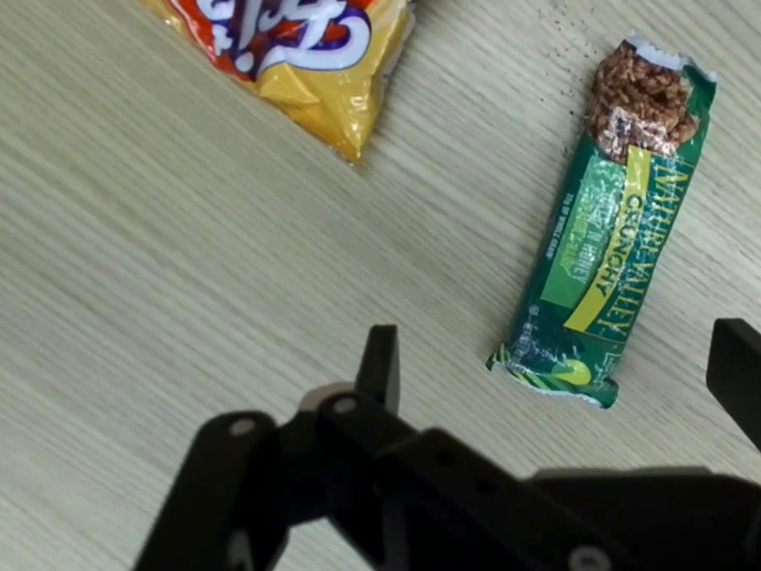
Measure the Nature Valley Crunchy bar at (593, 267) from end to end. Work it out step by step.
True span ≈ 12.3 cm
Opposite edges: (547, 391), (674, 54)
Apparent span = √((674 - 547)² + (391 - 54)²) = 360 px
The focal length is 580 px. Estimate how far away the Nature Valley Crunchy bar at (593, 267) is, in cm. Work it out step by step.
Depth = focal length × true span / apparent span = 580 × 12.3 / 360 = 19.8 cm
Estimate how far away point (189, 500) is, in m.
0.09
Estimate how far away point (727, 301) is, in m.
0.23
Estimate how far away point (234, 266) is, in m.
0.23
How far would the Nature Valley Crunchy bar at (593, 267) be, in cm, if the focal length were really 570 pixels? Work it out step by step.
Depth = focal length × true span / apparent span = 570 × 12.3 / 360 = 19.5 cm
